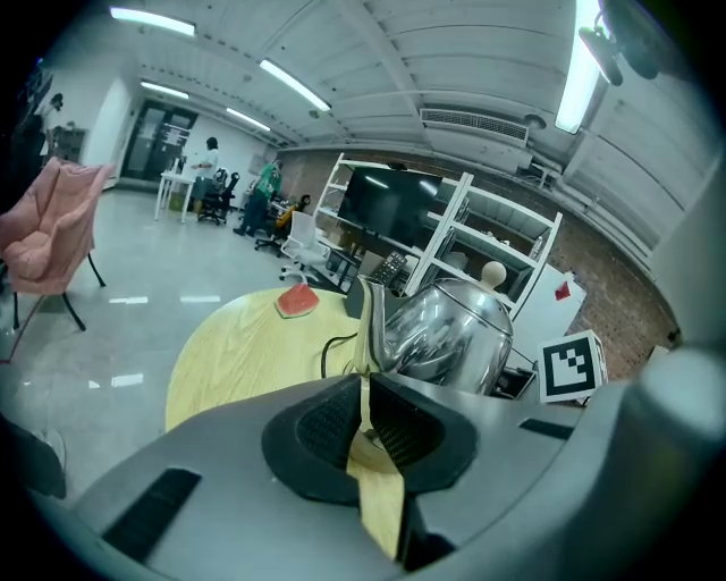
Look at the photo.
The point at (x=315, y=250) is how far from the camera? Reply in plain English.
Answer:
The point at (x=315, y=250) lies at roughly 2374 millimetres from the camera.
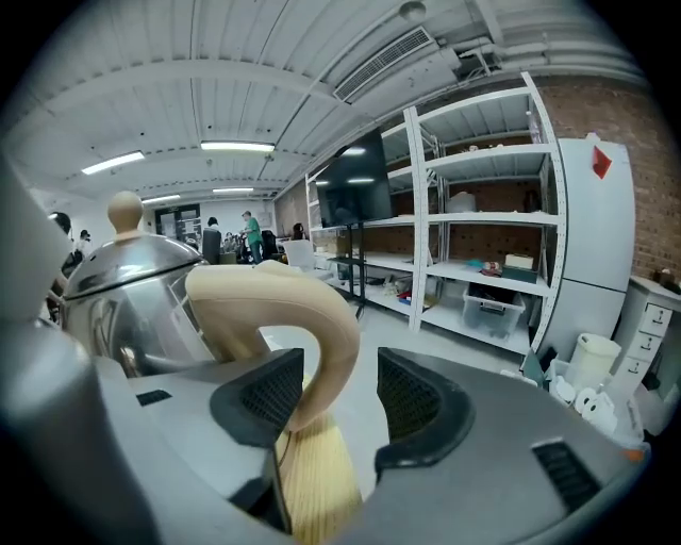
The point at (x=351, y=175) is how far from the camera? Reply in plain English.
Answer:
The point at (x=351, y=175) lies at roughly 1364 millimetres from the camera.
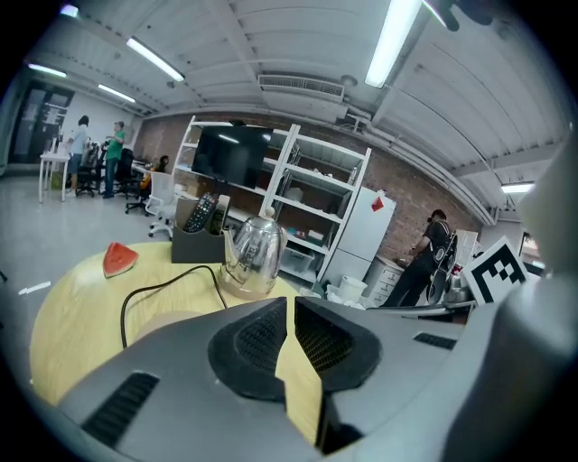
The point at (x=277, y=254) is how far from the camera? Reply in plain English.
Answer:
The point at (x=277, y=254) lies at roughly 334 millimetres from the camera.
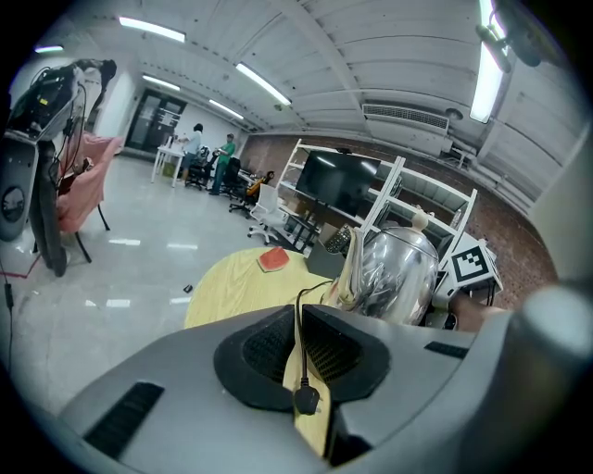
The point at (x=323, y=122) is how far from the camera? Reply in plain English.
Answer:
The point at (x=323, y=122) lies at roughly 2918 millimetres from the camera.
